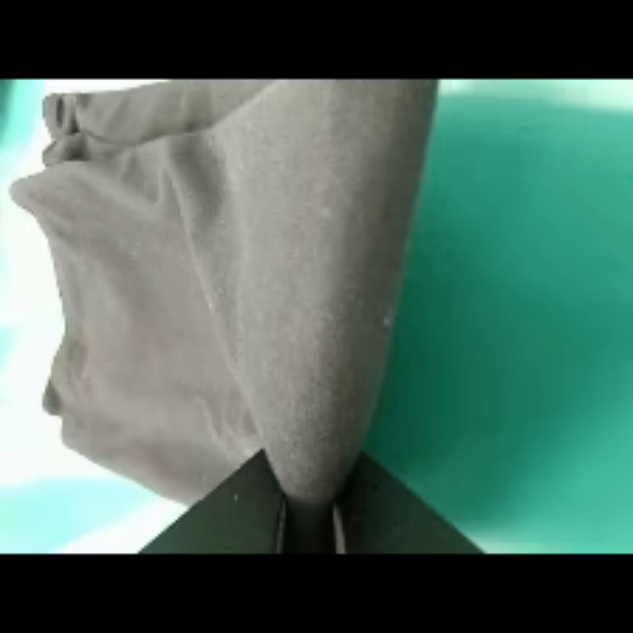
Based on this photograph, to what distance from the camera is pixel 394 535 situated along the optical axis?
0.110 m

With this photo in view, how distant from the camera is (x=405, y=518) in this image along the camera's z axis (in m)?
0.117

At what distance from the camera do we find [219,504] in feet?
0.391

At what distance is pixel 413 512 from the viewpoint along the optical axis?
0.390ft
